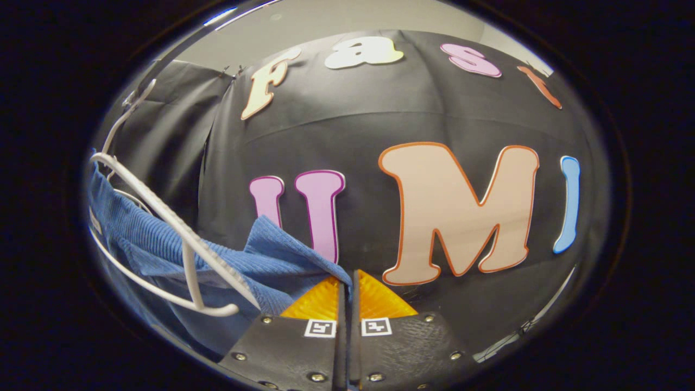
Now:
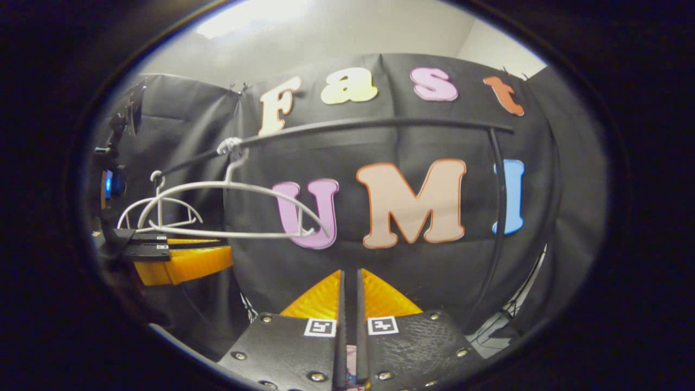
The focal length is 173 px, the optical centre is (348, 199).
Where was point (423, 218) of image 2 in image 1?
[485, 238]
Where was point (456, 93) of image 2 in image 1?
[499, 71]
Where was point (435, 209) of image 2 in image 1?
[502, 224]
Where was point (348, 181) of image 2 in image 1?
[362, 172]
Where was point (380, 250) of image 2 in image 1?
[411, 287]
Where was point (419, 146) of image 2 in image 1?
[476, 124]
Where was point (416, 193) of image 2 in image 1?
[479, 196]
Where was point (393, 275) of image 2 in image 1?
hidden
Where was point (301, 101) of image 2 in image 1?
[298, 70]
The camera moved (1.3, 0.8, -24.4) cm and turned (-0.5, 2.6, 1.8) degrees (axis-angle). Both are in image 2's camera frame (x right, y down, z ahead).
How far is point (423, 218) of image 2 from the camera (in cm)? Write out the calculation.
Match in image 1: (485, 238)
Lens distortion: too large to triangulate
Estimated depth ≈ 49.3 cm
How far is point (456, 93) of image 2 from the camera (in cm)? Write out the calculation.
Match in image 1: (499, 71)
Lens distortion: too large to triangulate
Estimated depth ≈ 48.2 cm
